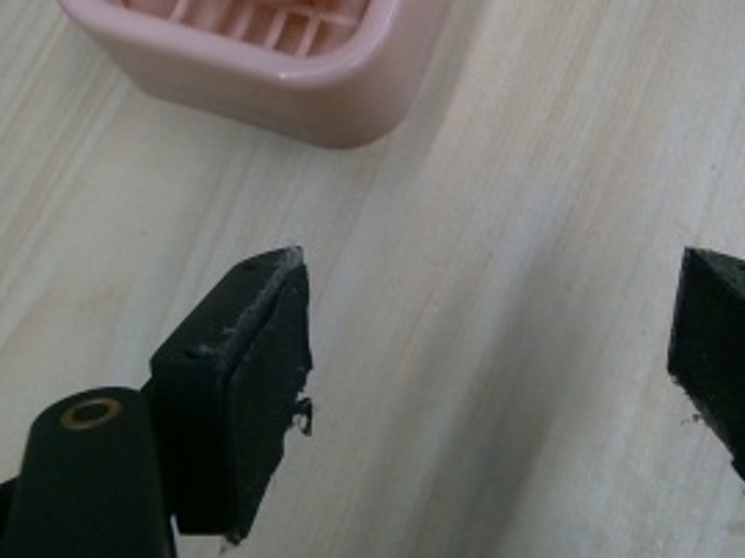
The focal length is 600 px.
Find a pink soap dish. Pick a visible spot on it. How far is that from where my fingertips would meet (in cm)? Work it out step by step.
Where the fingertips would meet: pixel (490, 291), depth ≈ 11.4 cm
Pink soap dish: pixel (307, 67), depth ≈ 12.9 cm
Forward = object depth - fingertip depth = 12.9 - 11.4 = 1.5 cm
Right of the fingertips ≈ -3.8 cm
Down from the fingertips ≈ -4.7 cm
Straight-line distance = sqrt(forward^2 + right^2 + down^2) = sqrt(1.5^2 + (-3.8)^2 + (-4.7)^2) = 6.2 cm
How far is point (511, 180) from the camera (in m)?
0.157
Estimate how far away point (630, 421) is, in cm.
14.4
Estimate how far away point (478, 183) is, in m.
0.157
